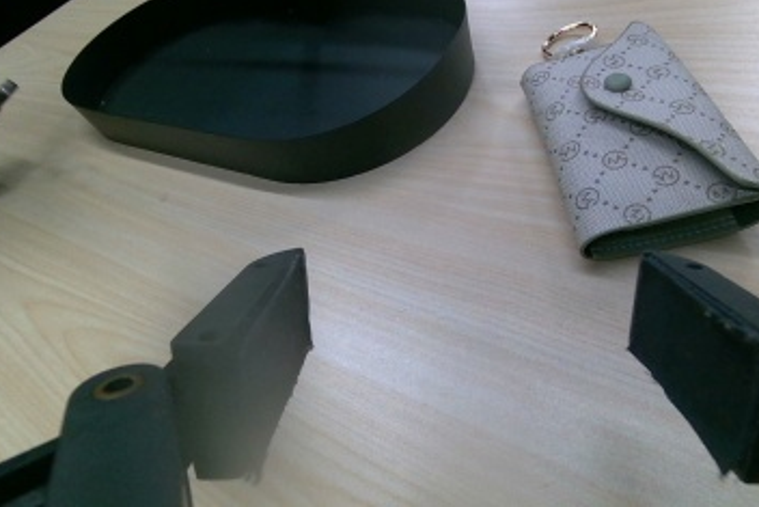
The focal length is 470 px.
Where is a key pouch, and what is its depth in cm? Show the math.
Pixel: (665, 182)
Opposite edges: (559, 177), (721, 112)
Size in the image = √((721 - 559)² + (177 - 112)²) = 175 px
Real size ≈ 6.1 cm
Depth = focal length × real size / size in the image = 470 × 6.1 / 175 = 16.4 cm
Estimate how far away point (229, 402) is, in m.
0.066
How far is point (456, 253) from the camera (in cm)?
18.8
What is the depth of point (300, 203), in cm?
22.7
